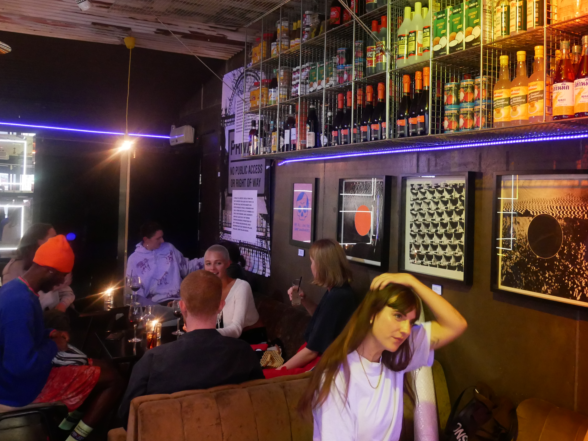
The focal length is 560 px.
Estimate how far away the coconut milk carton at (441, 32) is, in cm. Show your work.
Endpoints: (439, 10), (440, 55)
Physical span: about 19.5 cm
Span in the image = sqrt((440 - 439)^2 + (55 - 10)^2) = 45 px
Depth = focal length * physical span / span in the image = 560 * 19.5 / 45 = 242.7 cm
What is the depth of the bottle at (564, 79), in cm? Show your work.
Endpoints: (564, 40), (562, 119)
Physical span: about 27.5 cm
Span in the image = sqrt((564 - 562)^2 + (119 - 40)^2) = 79 px
Depth = focal length * physical span / span in the image = 560 * 27.5 / 79 = 194.9 cm
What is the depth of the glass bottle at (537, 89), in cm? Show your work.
Endpoints: (539, 45), (539, 122)
Physical span: about 28.1 cm
Span in the image = 122 - 45 = 77 px
Depth = focal length * physical span / span in the image = 560 * 28.1 / 77 = 204.4 cm
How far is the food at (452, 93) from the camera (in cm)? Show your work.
Endpoints: (451, 81), (451, 105)
Physical span: about 10.3 cm
Span in the image = 105 - 81 = 24 px
Depth = focal length * physical span / span in the image = 560 * 10.3 / 24 = 240.3 cm
